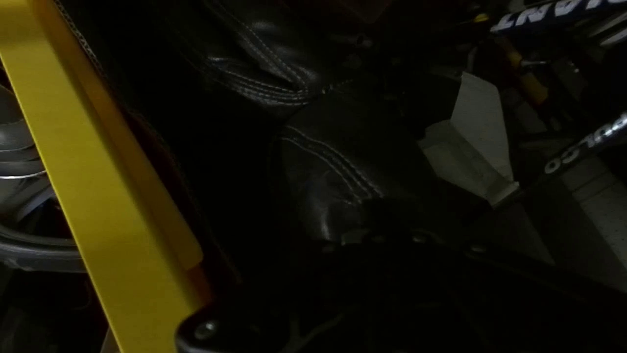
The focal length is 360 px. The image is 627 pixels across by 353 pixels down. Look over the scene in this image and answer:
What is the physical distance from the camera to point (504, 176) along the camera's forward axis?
20.22 inches

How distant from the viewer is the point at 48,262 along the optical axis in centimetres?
61.2

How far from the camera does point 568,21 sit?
50.7 centimetres

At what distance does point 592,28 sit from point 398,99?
0.533 metres

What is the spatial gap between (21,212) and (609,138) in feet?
3.080

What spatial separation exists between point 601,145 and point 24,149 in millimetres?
890

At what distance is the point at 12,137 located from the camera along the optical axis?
62.9 centimetres

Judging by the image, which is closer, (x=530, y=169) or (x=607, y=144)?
(x=607, y=144)

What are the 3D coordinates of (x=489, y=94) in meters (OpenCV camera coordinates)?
(0.289, -0.140, 0.600)

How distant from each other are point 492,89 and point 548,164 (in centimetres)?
18.3

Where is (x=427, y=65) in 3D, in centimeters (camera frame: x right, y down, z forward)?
(24.6, -24.8, 79.2)

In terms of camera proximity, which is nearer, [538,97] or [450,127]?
[450,127]

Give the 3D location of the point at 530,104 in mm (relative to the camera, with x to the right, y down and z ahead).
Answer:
(418, -143, 700)

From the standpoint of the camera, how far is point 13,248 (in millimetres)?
601

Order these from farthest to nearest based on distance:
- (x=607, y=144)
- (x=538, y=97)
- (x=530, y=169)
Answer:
1. (x=538, y=97)
2. (x=530, y=169)
3. (x=607, y=144)

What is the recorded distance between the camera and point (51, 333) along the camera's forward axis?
1.649 m

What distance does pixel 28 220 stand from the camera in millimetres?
699

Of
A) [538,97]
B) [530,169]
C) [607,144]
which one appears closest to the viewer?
[607,144]

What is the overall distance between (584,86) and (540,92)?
0.293 metres

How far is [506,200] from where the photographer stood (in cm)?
51.5

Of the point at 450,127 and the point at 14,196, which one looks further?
the point at 14,196

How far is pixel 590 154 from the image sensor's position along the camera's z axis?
1.505ft
